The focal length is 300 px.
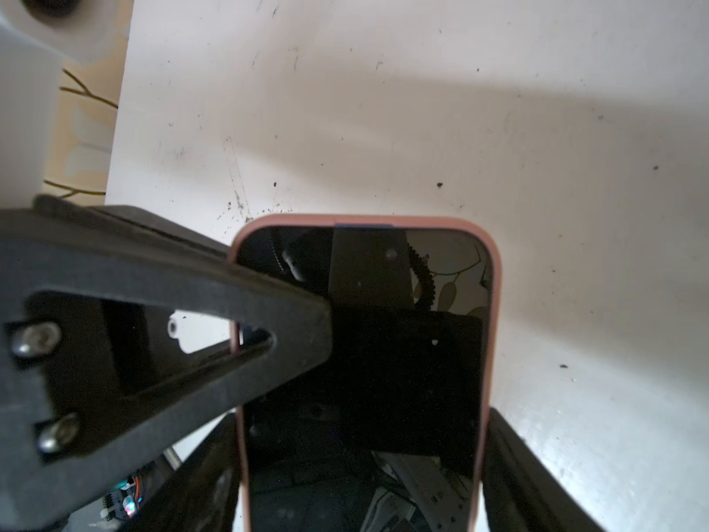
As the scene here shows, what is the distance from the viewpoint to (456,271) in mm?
83

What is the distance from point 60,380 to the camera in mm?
68

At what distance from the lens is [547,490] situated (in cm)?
6.4

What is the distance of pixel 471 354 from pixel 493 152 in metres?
0.12

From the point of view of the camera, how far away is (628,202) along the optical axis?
0.418 feet

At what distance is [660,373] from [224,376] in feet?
0.55

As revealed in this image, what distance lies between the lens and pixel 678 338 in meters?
0.12

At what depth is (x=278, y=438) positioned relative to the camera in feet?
0.30

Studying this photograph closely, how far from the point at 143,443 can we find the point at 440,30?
0.730 ft

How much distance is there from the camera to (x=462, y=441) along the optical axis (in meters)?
0.09

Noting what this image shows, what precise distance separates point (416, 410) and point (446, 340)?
22mm

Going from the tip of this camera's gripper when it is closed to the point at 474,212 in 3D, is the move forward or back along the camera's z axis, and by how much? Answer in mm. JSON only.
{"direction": "forward", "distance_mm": 67}

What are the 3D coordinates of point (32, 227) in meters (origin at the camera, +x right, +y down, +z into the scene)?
(-0.066, -0.007, 0.061)

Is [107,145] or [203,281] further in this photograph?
[107,145]

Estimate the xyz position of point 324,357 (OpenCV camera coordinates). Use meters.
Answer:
(-0.008, 0.023, 0.082)

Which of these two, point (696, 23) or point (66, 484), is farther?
point (696, 23)

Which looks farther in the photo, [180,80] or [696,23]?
[180,80]

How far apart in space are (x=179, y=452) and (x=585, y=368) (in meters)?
0.38

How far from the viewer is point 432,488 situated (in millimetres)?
90

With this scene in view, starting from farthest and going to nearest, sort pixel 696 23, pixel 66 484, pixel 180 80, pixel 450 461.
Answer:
pixel 180 80 > pixel 696 23 > pixel 450 461 > pixel 66 484

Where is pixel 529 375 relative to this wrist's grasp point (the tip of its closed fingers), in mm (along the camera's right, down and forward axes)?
(87, 3, 53)

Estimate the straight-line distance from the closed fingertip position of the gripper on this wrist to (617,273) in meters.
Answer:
0.13

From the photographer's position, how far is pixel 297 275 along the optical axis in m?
0.09

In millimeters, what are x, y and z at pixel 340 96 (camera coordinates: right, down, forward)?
(-10, -115, 213)

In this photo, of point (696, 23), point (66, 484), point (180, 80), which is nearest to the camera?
point (66, 484)

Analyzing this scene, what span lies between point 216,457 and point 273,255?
2.01 inches

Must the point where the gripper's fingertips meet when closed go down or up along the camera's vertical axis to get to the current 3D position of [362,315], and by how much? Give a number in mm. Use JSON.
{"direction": "up", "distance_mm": 35}
